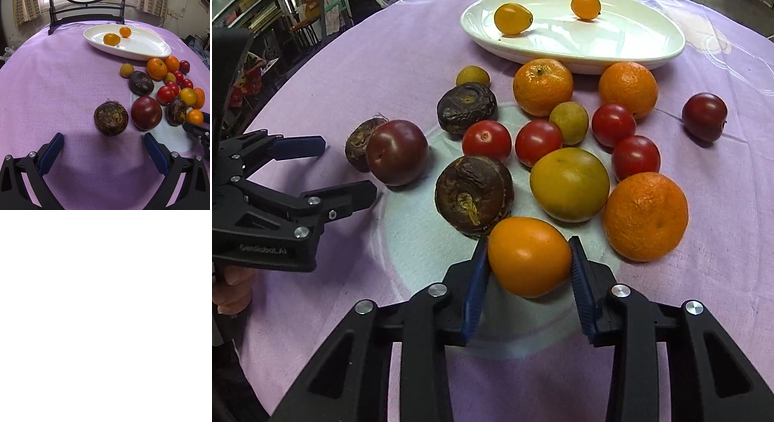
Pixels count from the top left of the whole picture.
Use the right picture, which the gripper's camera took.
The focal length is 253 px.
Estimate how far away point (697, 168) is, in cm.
15.5
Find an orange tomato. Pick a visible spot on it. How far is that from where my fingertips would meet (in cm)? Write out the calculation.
Where the fingertips would meet: pixel (532, 249), depth ~ 12.9 cm
Orange tomato: pixel (529, 256), depth ~ 9.5 cm
Ahead = object depth - fingertip depth = 9.5 - 12.9 = -3.4 cm
Right of the fingertips ~ -0.1 cm
Down from the fingertips ~ -0.7 cm
Distance = sqrt(ahead**2 + right**2 + down**2) = sqrt((-3.4)**2 + (-0.1)**2 + (-0.7)**2) = 3.5 cm
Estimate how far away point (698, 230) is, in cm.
12.8
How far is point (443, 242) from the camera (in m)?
0.130
